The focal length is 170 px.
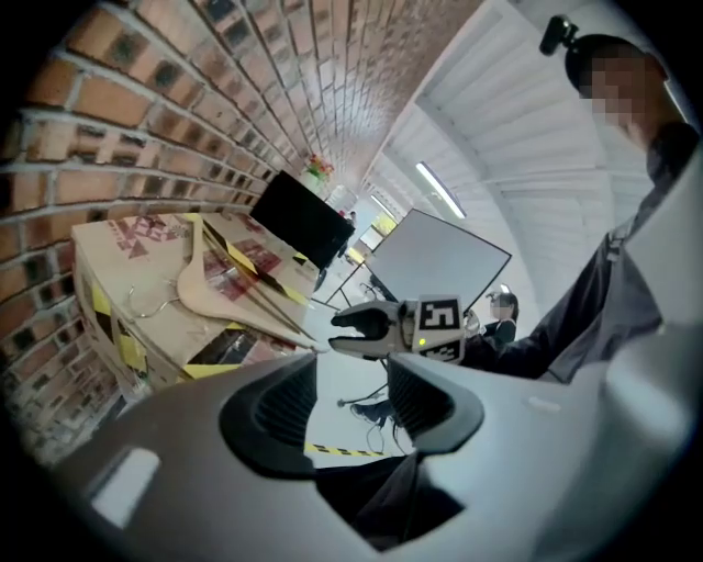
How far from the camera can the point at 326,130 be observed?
611 mm

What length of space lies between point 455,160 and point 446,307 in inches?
113.20

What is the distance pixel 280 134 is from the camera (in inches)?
15.87

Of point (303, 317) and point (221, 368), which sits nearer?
point (221, 368)

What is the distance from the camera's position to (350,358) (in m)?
1.717

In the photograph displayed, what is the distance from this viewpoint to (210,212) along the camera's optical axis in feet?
1.262

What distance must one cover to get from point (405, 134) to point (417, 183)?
3.210 feet

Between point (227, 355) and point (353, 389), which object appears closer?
point (227, 355)

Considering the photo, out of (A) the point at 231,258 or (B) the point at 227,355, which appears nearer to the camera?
(B) the point at 227,355

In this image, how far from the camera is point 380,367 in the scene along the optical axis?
1923 millimetres

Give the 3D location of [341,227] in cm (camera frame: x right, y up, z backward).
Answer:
(-5.4, 20.1, -66.1)

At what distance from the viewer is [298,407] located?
7.8 centimetres

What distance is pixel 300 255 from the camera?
0.651 metres

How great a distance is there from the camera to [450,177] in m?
2.325

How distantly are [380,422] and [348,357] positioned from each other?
0.727m

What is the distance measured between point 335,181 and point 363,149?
1.484ft

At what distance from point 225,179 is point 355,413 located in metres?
1.631

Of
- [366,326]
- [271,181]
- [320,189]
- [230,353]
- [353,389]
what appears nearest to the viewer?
[230,353]

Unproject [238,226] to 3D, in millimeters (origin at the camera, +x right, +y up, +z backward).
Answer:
(-373, 161, -459)

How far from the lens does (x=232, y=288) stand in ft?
0.876

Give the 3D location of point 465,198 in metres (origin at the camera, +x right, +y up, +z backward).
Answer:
(1.979, 1.399, -2.455)

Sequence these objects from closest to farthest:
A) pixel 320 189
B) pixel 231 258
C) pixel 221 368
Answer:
1. pixel 221 368
2. pixel 231 258
3. pixel 320 189

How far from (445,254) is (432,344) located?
1375 millimetres
